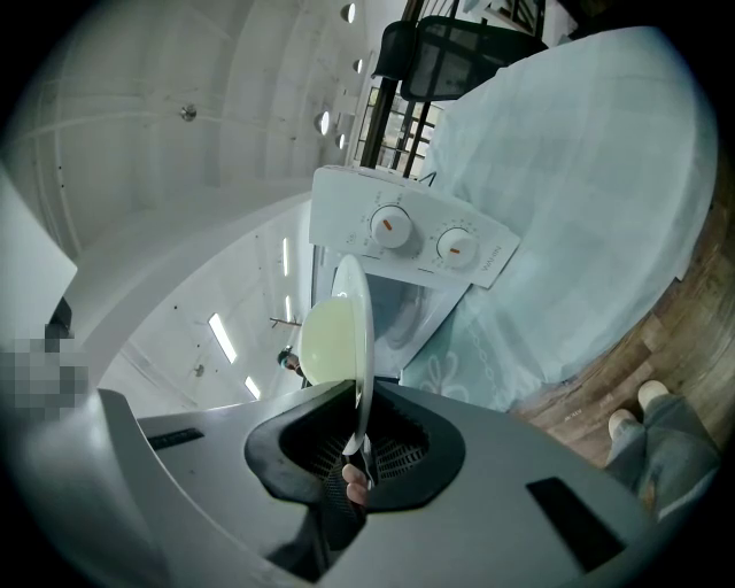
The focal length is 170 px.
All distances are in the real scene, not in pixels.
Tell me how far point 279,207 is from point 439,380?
2806 mm

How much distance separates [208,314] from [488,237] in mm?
4047

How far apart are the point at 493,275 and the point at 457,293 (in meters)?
0.071

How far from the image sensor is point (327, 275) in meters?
0.243

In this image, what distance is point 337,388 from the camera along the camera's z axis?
89mm

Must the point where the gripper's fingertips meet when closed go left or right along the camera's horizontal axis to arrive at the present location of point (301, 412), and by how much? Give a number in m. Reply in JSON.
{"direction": "left", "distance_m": 0.021}

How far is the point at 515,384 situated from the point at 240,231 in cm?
212.9

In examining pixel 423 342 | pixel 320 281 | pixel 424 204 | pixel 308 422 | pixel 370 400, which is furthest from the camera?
pixel 423 342

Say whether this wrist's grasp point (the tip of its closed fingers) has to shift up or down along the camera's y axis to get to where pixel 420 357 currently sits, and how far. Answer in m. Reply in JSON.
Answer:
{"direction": "down", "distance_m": 0.089}

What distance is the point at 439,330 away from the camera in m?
0.315

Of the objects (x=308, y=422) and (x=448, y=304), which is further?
(x=448, y=304)

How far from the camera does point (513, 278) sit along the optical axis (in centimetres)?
16.8

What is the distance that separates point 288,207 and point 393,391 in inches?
122.81

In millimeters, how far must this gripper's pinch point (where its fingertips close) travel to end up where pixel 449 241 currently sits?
152

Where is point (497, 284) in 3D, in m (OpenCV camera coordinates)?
(0.170, -0.012, 0.192)

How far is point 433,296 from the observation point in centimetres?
28.8

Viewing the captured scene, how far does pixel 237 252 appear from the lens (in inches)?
129.22

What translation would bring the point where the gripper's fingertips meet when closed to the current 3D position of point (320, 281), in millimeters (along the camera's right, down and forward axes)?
(-59, -70, 145)

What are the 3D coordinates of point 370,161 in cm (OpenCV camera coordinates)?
(2.4, -68.7, 77.7)

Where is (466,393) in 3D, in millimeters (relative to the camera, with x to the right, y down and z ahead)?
(138, 137, 199)

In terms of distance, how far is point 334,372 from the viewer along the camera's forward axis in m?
0.111

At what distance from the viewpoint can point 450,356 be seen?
0.862 ft

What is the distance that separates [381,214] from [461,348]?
0.735 ft

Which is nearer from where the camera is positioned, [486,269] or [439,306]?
[486,269]

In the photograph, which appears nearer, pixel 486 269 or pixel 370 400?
pixel 370 400

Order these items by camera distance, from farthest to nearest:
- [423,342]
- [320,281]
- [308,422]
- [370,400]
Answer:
[423,342] > [320,281] > [370,400] > [308,422]

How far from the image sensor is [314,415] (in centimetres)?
6.5
